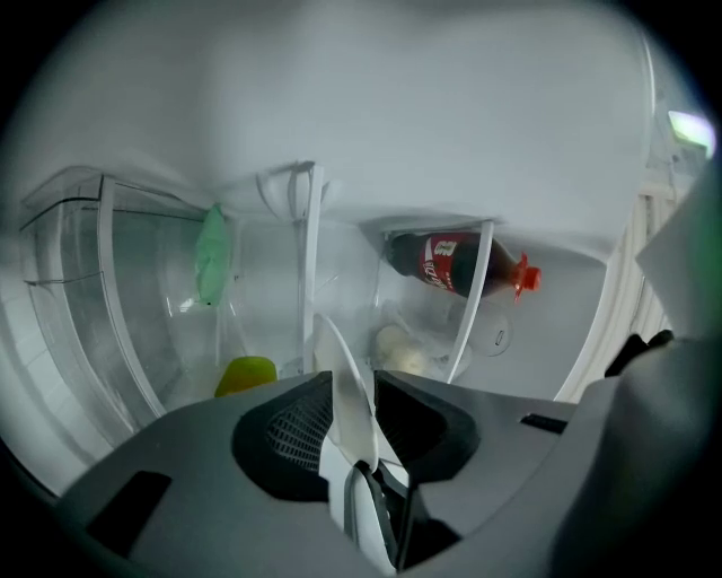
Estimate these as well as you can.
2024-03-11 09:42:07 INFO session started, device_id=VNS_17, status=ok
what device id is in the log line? the device id in the log is VNS_17.
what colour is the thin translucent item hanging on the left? light green
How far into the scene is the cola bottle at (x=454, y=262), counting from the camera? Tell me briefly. The camera sees the cola bottle at (x=454, y=262) at a depth of 226 millimeters.
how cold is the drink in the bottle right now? can't tell that from a photo
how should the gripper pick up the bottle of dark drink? grip it gently around the middle, without shaking it
